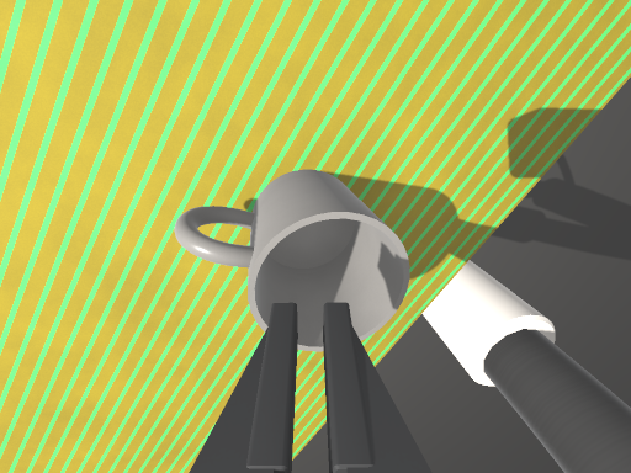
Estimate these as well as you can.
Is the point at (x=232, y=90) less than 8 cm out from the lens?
No.

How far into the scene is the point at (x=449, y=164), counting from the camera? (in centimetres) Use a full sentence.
In this image, the depth of the point at (x=449, y=164) is roughly 20.3 cm.

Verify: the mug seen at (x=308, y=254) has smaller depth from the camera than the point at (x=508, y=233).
Yes.

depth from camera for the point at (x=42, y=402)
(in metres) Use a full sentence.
Seen from the camera, the point at (x=42, y=402) lies at a depth of 0.226 m.

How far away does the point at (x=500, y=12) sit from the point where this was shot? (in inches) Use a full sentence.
Relative to the camera, the point at (x=500, y=12) sits at a depth of 6.7 in.

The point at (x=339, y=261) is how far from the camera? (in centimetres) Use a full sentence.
The distance from the camera to the point at (x=339, y=261) is 20.7 cm.

